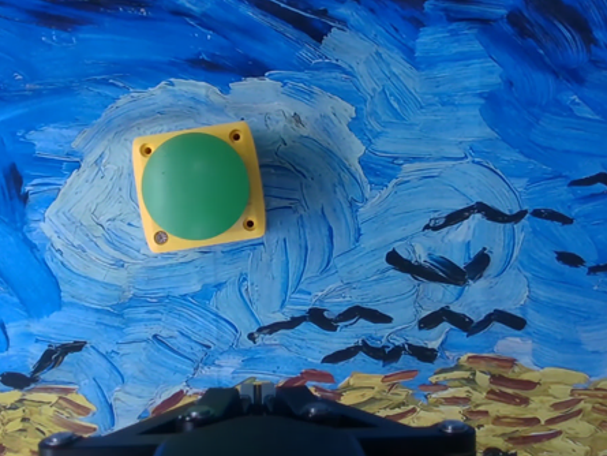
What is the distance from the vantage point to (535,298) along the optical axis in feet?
1.439

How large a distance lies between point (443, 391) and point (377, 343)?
0.185 ft

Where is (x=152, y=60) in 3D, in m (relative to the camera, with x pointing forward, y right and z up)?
(0.421, -0.105, 0.116)

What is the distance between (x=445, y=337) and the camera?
0.434 metres

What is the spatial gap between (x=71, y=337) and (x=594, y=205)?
372 mm

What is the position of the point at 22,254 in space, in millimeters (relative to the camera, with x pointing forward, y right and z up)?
(415, -193, -18)

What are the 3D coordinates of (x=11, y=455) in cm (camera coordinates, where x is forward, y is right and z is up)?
(41.4, -20.0, -15.5)

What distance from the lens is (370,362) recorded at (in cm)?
43.1

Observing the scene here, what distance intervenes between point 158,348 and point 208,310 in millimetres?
43

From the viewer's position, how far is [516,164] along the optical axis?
43.8 centimetres

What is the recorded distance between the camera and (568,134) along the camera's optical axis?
0.440 metres

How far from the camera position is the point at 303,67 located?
1.406 feet

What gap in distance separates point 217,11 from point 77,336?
24.4 cm

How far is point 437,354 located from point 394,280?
2.30 inches

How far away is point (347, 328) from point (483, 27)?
0.229m

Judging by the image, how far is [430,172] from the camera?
17.10 inches

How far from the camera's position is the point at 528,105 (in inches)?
17.27

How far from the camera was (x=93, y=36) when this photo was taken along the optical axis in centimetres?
41.8

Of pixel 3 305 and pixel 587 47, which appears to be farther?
pixel 587 47
